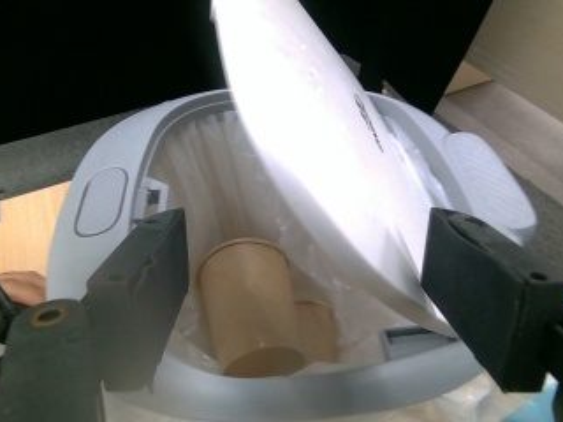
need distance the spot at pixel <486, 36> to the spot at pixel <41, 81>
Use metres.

I get 1.698 m.

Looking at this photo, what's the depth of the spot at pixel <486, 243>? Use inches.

Around 3.2 in.

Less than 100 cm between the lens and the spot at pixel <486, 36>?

No

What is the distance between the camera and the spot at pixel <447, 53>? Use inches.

Around 44.8 in.

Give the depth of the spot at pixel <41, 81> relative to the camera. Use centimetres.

Around 121.5 cm.

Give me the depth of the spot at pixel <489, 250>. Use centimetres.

Approximately 7.7 cm.

